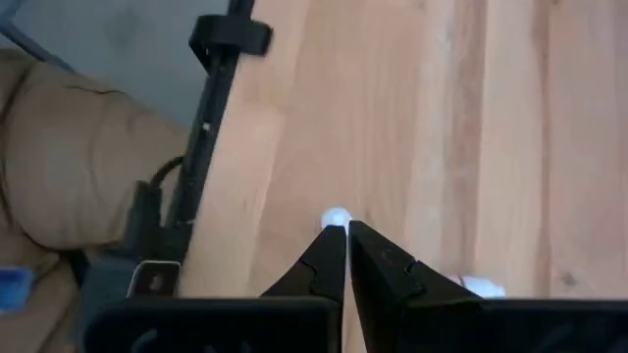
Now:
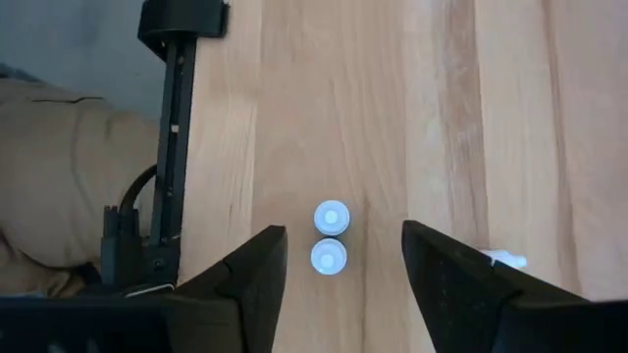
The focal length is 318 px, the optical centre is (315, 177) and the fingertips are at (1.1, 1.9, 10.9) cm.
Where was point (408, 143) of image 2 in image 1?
[412, 172]
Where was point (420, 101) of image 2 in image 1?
[428, 138]
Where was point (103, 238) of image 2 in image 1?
[132, 210]
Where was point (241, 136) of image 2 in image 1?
[265, 143]
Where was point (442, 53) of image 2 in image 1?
[451, 100]
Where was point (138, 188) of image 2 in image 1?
[167, 172]
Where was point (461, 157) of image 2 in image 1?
[458, 192]
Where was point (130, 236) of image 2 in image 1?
[153, 213]
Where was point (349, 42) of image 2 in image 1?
[373, 77]
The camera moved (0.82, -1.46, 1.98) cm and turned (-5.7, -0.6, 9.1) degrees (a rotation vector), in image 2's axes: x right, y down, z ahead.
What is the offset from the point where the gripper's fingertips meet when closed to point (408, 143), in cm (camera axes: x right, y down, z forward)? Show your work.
Match in image 1: (412, 172)
Lens distortion: small
Corrected for the turn = (412, 172) rotated by (5.7, 0.6, -9.1) degrees = (412, 124)
Disparity in y = 124 - 143 = -19 px
Pixels from centre = 124 - 177 = -53 px
Depth = (focal length × move down - pixels from centre × move ahead) / disparity = (318 × (-1.46) - (-53) × 1.98) / (-19) = (-464.28 - (-104.94)) / (-19) = -359.34 / (-19) = 18.9 cm
Right of the camera = (x - centre x) × depth / focal length = (408 - 315) × 18.9 / 318 = 5.5 cm
Down from the camera = (y - centre y) × depth / focal length = (143 - 177) × 18.9 / 318 = -2.0 cm
From the fingertips = (right, down, depth) - fingertips = (5.5, -2.0, 18.9) - (1.1, 1.9, 10.9) = (4.4, -3.9, 8.0) cm
If I closed now, would that point be between the fingertips? no
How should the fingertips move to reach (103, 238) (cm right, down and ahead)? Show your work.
Match in image 1: (132, 210)
Lens distortion: small
Corrected for the turn = (132, 210) rotated by (5.7, 0.6, -9.1) degrees = (143, 206)
Disparity in x = 143 - 103 = 40 px
Pixels from centre = 143 - 315 = -172 px
Depth = (focal length × move right - pixels from centre × move ahead) / disparity = (318 × 0.82 - (-172) × 1.98) / 40 = (260.76 - (-340.56)) / 40 = 601.32 / 40 = 15.0 cm
Right of the camera = (x - centre x) × depth / focal length = (103 - 315) × 15.0 / 318 = -10.0 cm
Down from the camera = (y - centre y) × depth / focal length = (238 - 177) × 15.0 / 318 = 2.9 cm
From the fingertips = (right, down, depth) - fingertips = (-10.0, 2.9, 15.0) - (1.1, 1.9, 10.9) = (-11.1, 1.0, 4.1) cm
If I closed now, would that point be between the fingertips? no
